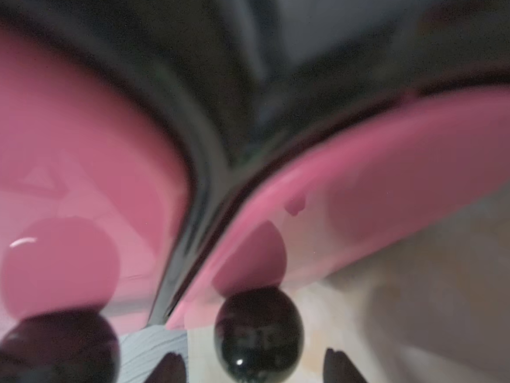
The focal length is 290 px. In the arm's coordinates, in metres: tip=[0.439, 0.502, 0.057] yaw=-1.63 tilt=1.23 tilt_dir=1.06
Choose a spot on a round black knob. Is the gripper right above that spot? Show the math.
Round black knob: pixel (52, 370)
Where the gripper would land: (354, 333)
Gap right in the image ≈ 0.013 m (measured parallel to the ground, though from here the point appears left of the landing spot)
Gap up in the image ≈ 0.015 m (measured parallel to the ground, though from here the point appears below the landing spot)
Image right, in the arm's axes = (cos(yaw), sin(yaw)) = (cos(-1.63), sin(-1.63)) = (-0.059, -0.998)
Image up, in the arm's axes = (-sin(yaw), cos(yaw)) = (0.998, -0.059)
Move = gap right × image right + gap up × image up = 0.013 × (-0.059, -0.998) + 0.015 × (0.998, -0.059) = (0.014, -0.014) m
New position = tip + move = (0.439, 0.502) + (0.014, -0.014) = (0.453, 0.488) m
Distance to move = √(0.014² + (-0.014)²) = 0.01980 m
Lined up (within 0.02 m)? 0.01980 < 0.02, so yes
